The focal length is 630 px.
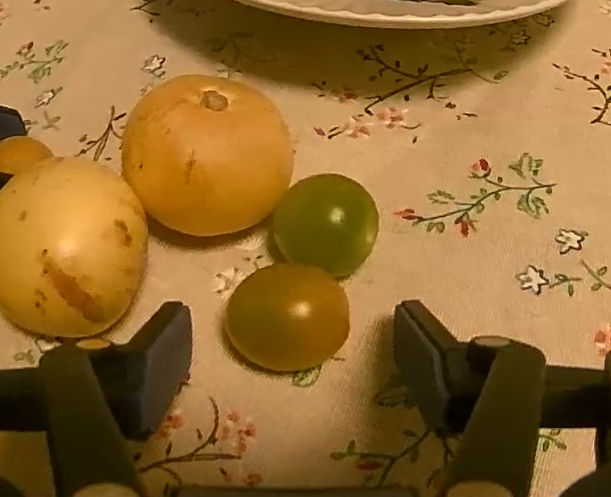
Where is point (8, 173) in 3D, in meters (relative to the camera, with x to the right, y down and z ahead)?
(-0.090, -0.021, 0.176)

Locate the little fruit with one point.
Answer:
(18, 154)

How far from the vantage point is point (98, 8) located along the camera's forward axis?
10.53 inches

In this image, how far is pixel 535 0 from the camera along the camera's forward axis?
0.200 metres

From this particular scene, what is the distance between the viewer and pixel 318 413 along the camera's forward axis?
6.33 inches

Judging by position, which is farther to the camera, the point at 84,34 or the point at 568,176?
the point at 84,34

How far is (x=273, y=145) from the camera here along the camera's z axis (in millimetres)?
181

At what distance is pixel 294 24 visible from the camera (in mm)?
258

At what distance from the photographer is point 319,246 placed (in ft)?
0.577

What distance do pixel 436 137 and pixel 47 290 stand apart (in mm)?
140

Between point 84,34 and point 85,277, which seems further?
point 84,34

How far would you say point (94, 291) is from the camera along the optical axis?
6.17 inches

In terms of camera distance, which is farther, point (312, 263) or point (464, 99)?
point (464, 99)

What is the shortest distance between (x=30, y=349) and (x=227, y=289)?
6.2cm

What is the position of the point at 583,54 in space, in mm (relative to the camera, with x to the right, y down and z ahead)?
(118, -79, 240)

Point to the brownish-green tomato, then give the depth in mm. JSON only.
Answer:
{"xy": [288, 316], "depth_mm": 157}

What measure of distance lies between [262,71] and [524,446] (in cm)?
19.8

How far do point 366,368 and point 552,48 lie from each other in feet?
0.535

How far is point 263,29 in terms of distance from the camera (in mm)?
256
